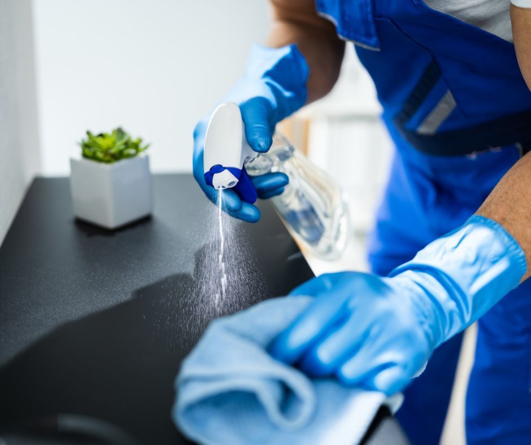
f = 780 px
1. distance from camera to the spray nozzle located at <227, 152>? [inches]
Around 29.8 inches.
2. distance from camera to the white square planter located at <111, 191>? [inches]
Around 33.0 inches.
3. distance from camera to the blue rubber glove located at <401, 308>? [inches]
Around 25.3 inches.
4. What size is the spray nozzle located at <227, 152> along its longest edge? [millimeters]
Around 94 millimeters.
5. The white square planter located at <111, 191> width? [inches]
Around 2.8 inches.
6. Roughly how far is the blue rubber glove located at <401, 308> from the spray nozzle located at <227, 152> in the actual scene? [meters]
Around 0.233 meters.
